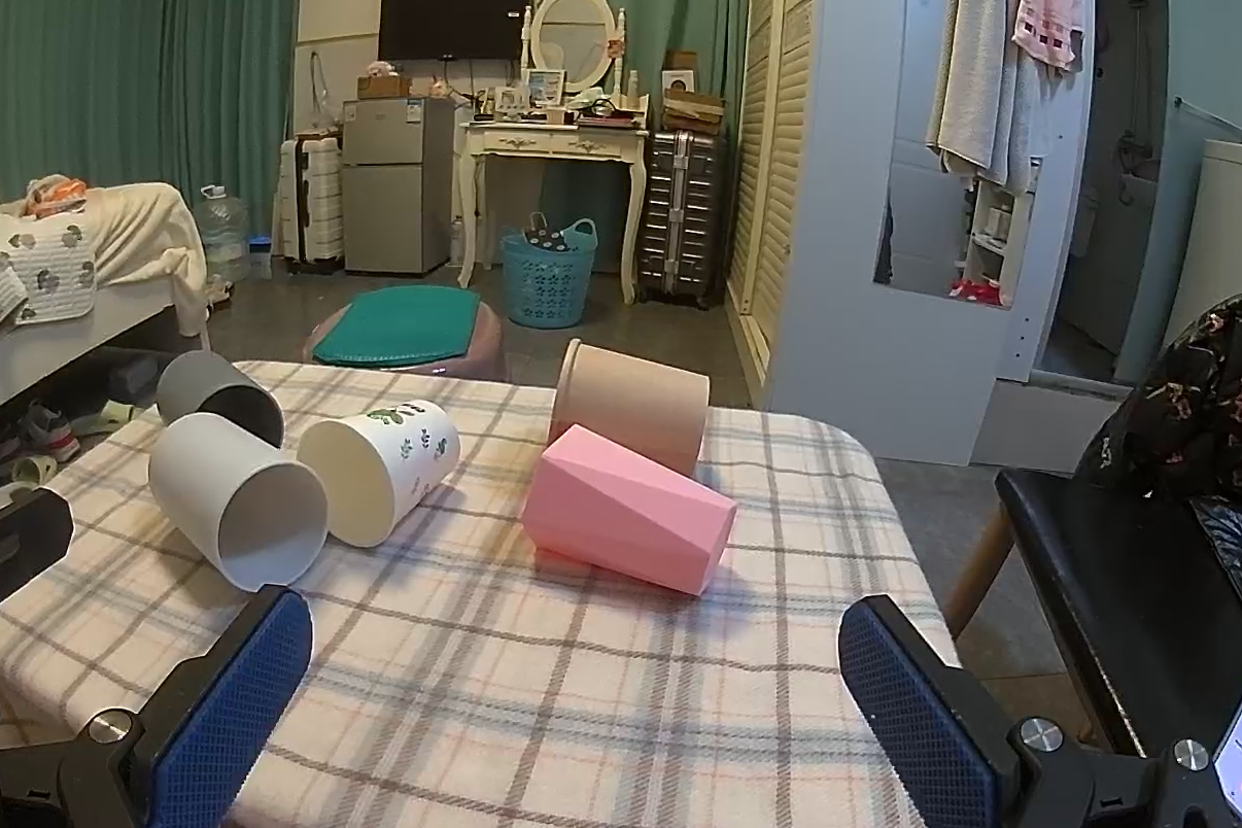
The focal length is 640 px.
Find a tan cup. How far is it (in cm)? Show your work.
Position in the image: (650, 408)
Edges: (557, 389), (704, 424)
Size in pixels = √((704 − 557)² + (424 − 389)²) = 151 px
Physical size ≈ 8.7 cm
Distance from the camera = focal length × physical size ÷ size in pixels = 640 × 8.7 ÷ 151 = 36.9 cm
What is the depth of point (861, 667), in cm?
9.5
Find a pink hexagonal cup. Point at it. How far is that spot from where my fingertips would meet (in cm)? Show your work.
Where the fingertips would meet: at (584, 586), depth ≈ 12.9 cm
Pink hexagonal cup: at (605, 506), depth ≈ 30.4 cm
Ahead = object depth − fingertip depth = 30.4 − 12.9 = 17.5 cm
Right of the fingertips ≈ 1.2 cm
Down from the fingertips ≈ 0.9 cm
Straight-line distance = √(ahead² + right² + down²) = √(17.5² + 1.2² + 0.9²) = 17.6 cm
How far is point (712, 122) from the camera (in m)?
2.291
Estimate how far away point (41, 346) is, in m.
1.072
